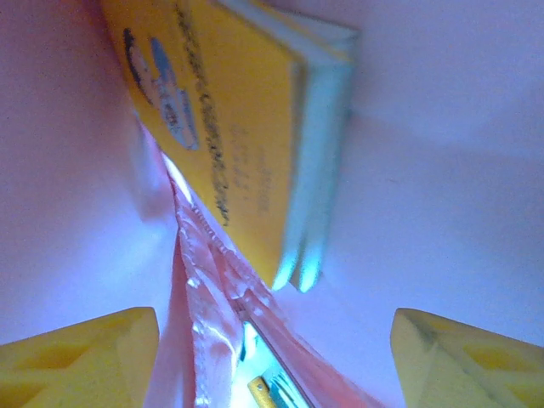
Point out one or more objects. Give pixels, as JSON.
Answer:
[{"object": "yellow book", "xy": [230, 127]}]

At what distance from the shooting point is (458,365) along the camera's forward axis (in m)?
0.062

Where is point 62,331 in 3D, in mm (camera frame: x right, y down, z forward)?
(-46, 29, 74)

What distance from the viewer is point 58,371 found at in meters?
0.060

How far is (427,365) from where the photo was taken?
74 millimetres

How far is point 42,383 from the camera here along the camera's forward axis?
0.058m

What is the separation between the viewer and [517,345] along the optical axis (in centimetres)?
6.9

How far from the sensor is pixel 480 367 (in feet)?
0.201

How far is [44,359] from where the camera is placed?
7.0 centimetres

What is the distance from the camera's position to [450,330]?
0.249ft

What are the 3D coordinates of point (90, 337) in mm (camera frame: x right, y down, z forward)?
(-39, 30, 72)
